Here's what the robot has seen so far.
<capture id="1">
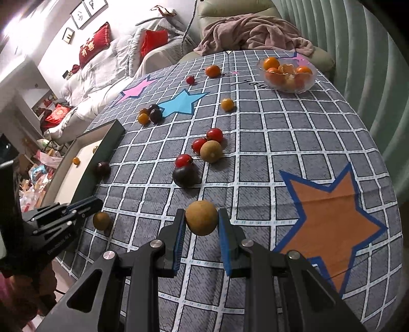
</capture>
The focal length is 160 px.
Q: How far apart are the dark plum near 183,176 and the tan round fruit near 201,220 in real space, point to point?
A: about 2.9 in
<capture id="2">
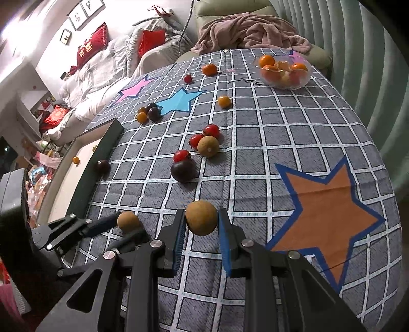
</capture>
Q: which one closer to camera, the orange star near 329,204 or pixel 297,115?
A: the orange star near 329,204
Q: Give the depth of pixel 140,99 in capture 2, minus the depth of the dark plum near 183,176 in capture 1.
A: 9.0 in
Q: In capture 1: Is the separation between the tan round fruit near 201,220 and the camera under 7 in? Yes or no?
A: yes
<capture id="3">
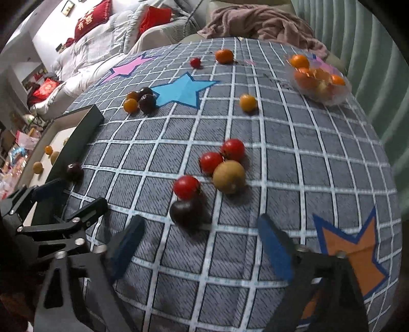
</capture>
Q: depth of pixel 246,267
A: about 3.9 in
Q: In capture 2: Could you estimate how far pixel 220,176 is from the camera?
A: about 7.0 in
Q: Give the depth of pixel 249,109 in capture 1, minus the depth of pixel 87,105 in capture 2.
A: -39.5 in
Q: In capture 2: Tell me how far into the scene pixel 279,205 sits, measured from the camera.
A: about 5.5 in
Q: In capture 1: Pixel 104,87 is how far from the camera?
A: about 57.2 in
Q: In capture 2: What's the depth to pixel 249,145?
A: about 7.5 in
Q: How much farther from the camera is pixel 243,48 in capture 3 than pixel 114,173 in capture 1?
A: 3.2 in
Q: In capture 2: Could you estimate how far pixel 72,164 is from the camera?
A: about 13.2 in
